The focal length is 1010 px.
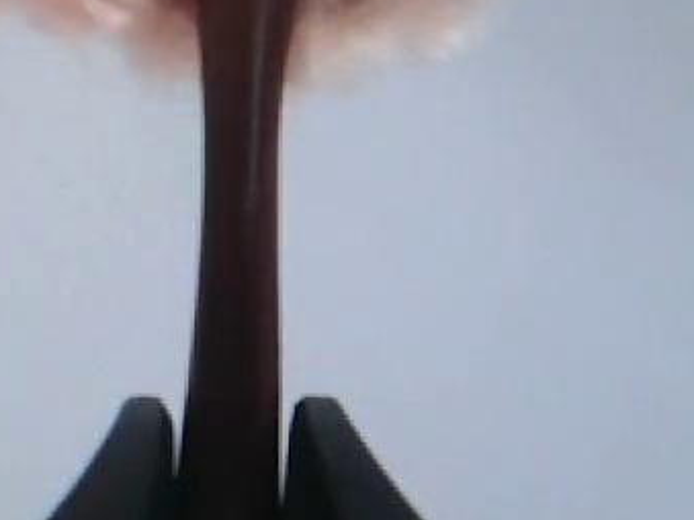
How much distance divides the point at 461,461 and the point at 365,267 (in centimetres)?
10.9

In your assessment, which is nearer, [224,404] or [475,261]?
[224,404]

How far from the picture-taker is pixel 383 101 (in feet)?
1.670

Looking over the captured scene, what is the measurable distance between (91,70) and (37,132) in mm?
49

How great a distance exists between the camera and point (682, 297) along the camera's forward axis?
19.27 inches

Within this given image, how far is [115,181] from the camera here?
1.801 ft

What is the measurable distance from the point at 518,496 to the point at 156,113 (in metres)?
0.271

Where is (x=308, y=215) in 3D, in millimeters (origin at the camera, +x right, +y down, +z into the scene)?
(-20, -23, 528)

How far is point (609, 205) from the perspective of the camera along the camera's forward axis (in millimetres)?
491

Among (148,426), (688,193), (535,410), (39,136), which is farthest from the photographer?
(39,136)

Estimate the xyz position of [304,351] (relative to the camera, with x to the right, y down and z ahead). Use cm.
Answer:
(-2.3, 4.8, 54.1)

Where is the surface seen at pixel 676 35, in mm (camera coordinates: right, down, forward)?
(147, -102, 472)

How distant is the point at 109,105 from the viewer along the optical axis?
54.2 cm

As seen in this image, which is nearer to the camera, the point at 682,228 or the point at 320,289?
the point at 682,228

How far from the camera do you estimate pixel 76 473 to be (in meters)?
0.586

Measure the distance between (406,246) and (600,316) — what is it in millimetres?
97

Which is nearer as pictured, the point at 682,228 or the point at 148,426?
the point at 148,426

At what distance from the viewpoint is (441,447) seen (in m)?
0.530

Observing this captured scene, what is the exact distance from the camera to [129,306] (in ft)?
1.837

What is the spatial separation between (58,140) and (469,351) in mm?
252

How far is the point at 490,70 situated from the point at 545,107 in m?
0.031

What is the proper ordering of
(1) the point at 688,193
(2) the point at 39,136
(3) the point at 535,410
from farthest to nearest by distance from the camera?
(2) the point at 39,136 → (3) the point at 535,410 → (1) the point at 688,193

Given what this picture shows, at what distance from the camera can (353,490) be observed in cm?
9.5
